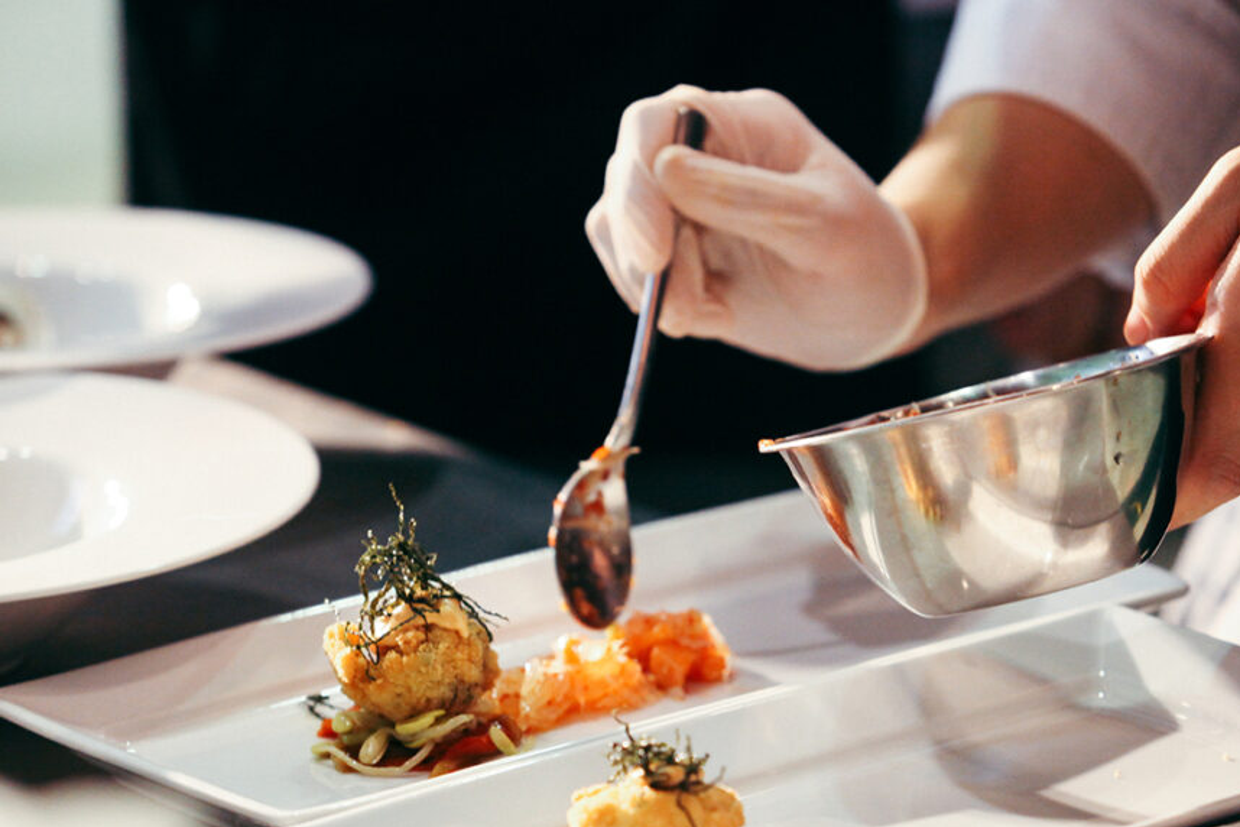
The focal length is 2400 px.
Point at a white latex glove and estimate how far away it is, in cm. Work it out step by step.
Position in the image: (758, 234)
Edges: (616, 151), (918, 323)
Apparent span = sqrt((918 - 616)^2 + (323 - 151)^2) = 348 px
Physical span: about 12.8 cm
Distance from the camera = focal length * physical span / apparent span = 2400 * 12.8 / 348 = 88.3 cm
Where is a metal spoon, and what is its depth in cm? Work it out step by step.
Position in the image: (603, 473)
Edges: (575, 619), (691, 109)
Apparent span = sqrt((691 - 575)^2 + (619 - 109)^2) = 523 px
Physical span: about 17.5 cm
Distance from the camera = focal length * physical span / apparent span = 2400 * 17.5 / 523 = 80.3 cm
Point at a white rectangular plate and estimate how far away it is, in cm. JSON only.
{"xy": [836, 804], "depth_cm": 66.1}
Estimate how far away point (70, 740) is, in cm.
67.6
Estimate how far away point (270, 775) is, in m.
0.676
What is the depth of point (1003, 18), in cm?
98.8
